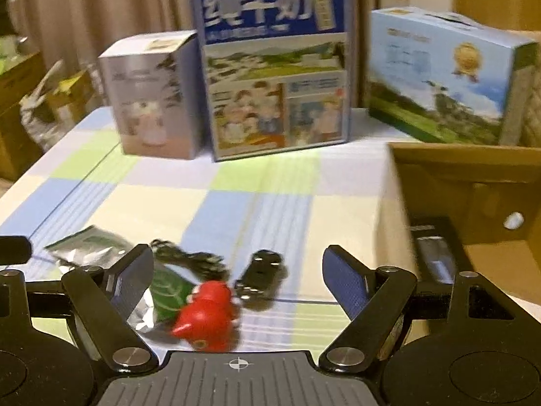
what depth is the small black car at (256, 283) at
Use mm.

341 millimetres

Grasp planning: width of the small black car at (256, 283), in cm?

3.4 centimetres

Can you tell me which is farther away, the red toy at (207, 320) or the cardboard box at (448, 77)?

the cardboard box

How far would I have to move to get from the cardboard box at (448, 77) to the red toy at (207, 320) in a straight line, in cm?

46.6 centimetres

